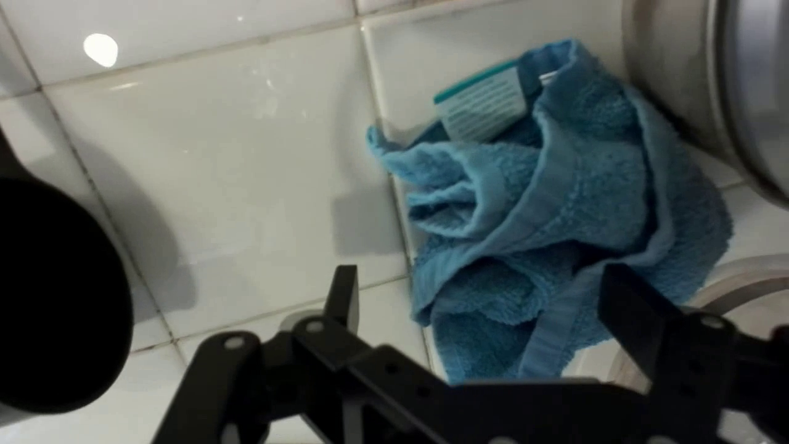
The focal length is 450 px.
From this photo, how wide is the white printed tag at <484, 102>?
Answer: 3.4 cm
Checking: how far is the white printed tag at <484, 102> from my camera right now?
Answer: 17.5 cm
